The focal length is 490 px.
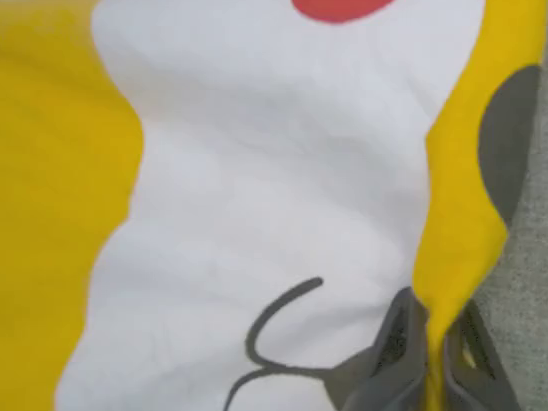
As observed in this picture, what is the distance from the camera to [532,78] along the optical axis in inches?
3.47

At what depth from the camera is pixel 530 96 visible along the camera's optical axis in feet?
0.287

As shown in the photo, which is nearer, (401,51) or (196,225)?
(401,51)

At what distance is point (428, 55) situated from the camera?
0.097 meters

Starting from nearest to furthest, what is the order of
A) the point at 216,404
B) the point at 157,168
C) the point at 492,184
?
the point at 492,184 → the point at 216,404 → the point at 157,168

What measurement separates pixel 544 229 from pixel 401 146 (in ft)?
0.106

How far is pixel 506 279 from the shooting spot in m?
0.085

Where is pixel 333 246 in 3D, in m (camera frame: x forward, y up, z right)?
(0.104, -0.009, 0.012)

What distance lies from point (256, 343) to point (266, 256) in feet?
0.062

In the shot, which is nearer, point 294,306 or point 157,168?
point 294,306

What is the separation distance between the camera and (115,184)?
138 mm

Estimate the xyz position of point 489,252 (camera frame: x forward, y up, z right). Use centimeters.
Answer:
(8.3, -0.8, 3.8)

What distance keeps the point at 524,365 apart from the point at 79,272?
109 millimetres

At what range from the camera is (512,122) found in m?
0.087

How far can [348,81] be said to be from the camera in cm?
10.3

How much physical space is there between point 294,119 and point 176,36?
1.38 inches

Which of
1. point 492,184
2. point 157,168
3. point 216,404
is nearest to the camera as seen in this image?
point 492,184

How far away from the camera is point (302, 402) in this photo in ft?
0.326

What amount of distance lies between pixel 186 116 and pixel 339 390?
0.238 ft

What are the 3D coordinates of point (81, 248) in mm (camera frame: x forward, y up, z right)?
(139, -11, -46)

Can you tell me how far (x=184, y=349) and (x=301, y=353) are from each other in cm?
2.9

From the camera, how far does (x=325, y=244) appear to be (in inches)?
4.15

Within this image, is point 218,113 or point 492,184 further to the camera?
point 218,113
